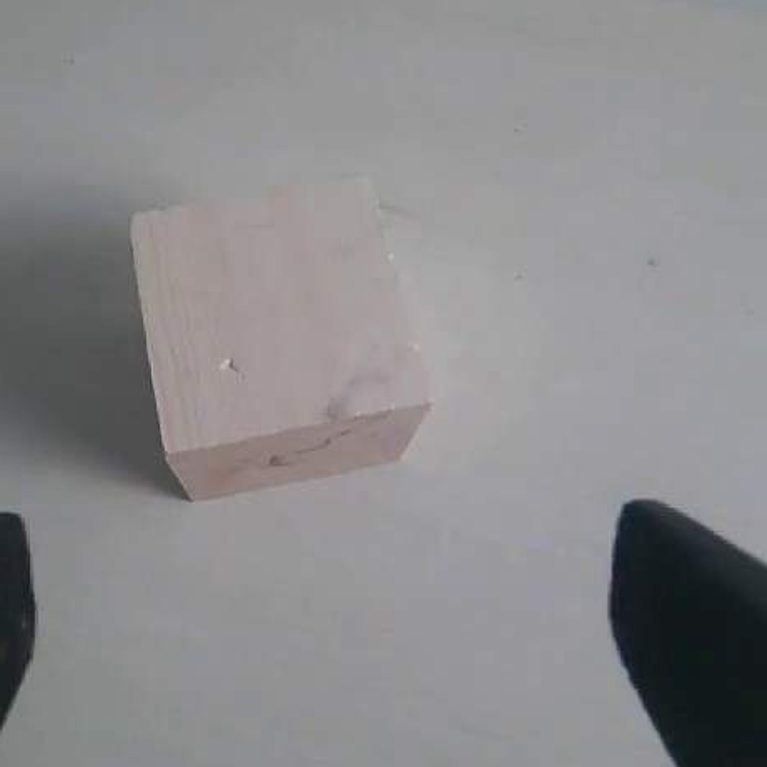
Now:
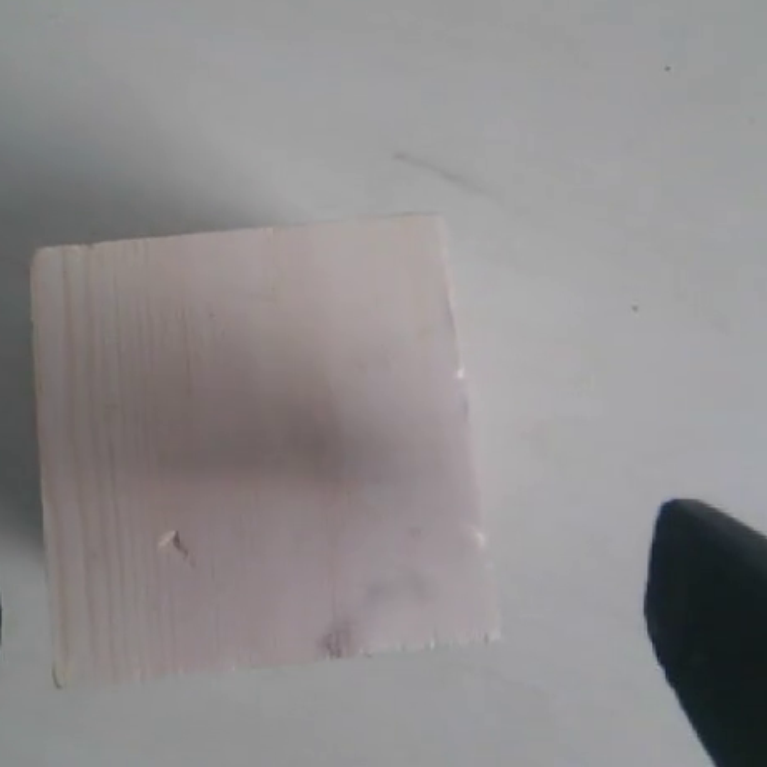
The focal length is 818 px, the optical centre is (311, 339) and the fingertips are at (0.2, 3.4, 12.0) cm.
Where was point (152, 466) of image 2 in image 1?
[212, 322]
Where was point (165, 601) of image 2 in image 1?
[227, 398]
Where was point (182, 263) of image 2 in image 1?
[215, 213]
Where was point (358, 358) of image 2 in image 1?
[329, 252]
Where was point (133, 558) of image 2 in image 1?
[205, 376]
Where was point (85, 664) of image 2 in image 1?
[182, 434]
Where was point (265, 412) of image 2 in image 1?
[276, 285]
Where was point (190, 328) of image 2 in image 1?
[225, 245]
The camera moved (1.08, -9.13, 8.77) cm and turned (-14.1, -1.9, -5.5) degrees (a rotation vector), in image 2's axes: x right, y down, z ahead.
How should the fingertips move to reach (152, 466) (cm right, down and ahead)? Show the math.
In image 1: (212, 322)
Lens distortion: small
Corrected for the turn = (212, 322) rotated by (14.1, 1.9, 5.5) degrees = (248, 107)
Shift in y = 107 - 466 = -359 px
Pixels from centre = 107 - 339 = -232 px
Depth = (focal length × move down - pixels from centre × move ahead) / shift = (818 × (-9.13) - (-232) × 8.77) / (-359) = (-7468.34 - (-2034.64)) / (-359) = -5433.7 / (-359) = 15.1 cm
Right of the camera = (x - centre x) × depth / focal length = (152 - 311) × 15.1 / 818 = -2.9 cm
Down from the camera = (y - centre y) × depth / focal length = (466 - 339) × 15.1 / 818 = 2.3 cm
Offset = (right, down, depth) - fingertips = (-2.9, 2.3, 15.1) - (0.2, 3.4, 12.0) = (-3.1, -1.1, 3.1) cm
Would the fingertips close on that exact spot? no
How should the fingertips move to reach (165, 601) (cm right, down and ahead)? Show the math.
In image 1: (227, 398)
Lens distortion: small
Corrected for the turn = (227, 398) rotated by (14.1, 1.9, 5.5) degrees = (258, 188)
Shift in y = 188 - 601 = -413 px
Pixels from centre = 188 - 339 = -151 px
Depth = (focal length × move down - pixels from centre × move ahead) / shift = (818 × (-9.13) - (-151) × 8.77) / (-413) = (-7468.34 - (-1324.27)) / (-413) = -6144.07 / (-413) = 14.9 cm
Right of the camera = (x - centre x) × depth / focal length = (165 - 311) × 14.9 / 818 = -2.7 cm
Down from the camera = (y - centre y) × depth / focal length = (601 - 339) × 14.9 / 818 = 4.8 cm
Offset = (right, down, depth) - fingertips = (-2.7, 4.8, 14.9) - (0.2, 3.4, 12.0) = (-2.9, 1.4, 2.9) cm
Would the fingertips close on that exact spot? no
